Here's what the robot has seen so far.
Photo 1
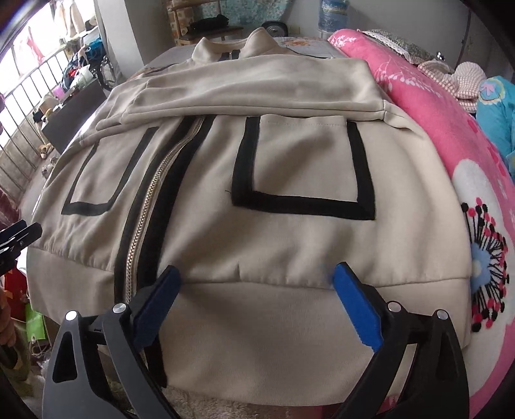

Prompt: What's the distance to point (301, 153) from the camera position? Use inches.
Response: Point (301, 153) sits about 6.7 in away.

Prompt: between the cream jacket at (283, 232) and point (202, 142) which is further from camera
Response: Looks like point (202, 142).

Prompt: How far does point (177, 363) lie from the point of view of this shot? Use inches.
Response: 3.9 in.

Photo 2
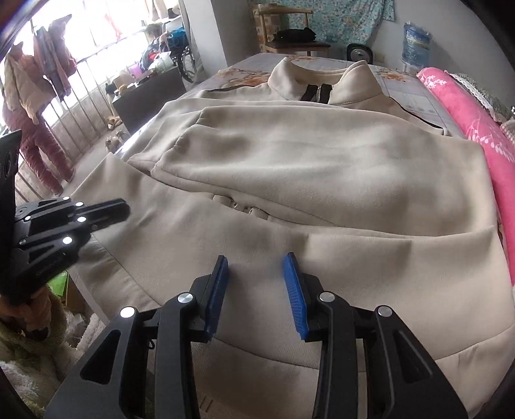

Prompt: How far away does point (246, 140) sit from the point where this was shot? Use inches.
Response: It's roughly 8.1 in from the lens.

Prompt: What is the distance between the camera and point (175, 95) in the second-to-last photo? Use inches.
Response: 9.3 in from the camera.

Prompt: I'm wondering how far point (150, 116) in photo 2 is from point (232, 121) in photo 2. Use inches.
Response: Best guess: 55.6 in.

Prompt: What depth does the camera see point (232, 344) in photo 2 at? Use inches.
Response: That's 3.8 in.

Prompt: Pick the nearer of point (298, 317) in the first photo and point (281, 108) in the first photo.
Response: That's point (298, 317) in the first photo.

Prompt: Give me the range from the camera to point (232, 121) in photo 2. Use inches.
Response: It's about 8.8 in away.

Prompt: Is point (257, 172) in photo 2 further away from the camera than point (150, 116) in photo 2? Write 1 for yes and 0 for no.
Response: 0

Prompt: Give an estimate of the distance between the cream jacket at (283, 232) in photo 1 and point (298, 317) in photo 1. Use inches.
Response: 2.3 in

